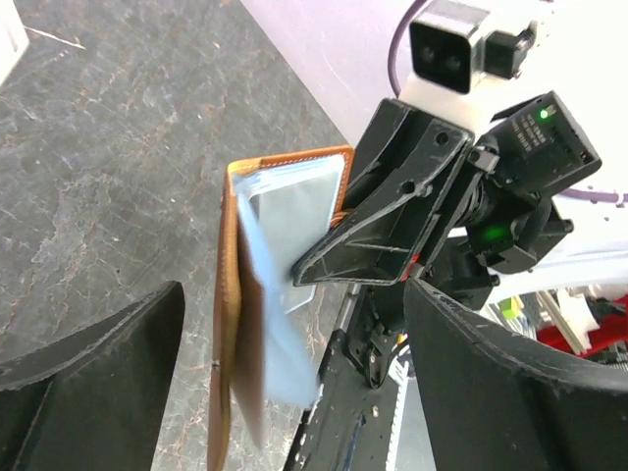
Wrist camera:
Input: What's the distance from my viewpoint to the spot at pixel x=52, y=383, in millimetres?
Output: 68
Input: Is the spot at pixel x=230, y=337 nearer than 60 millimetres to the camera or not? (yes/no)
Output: no
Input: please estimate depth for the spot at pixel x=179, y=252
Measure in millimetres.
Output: 355
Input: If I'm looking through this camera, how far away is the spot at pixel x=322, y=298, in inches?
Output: 18.9
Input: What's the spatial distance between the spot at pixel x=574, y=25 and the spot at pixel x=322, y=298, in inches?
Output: 19.5
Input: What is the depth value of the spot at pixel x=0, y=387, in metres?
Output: 0.061
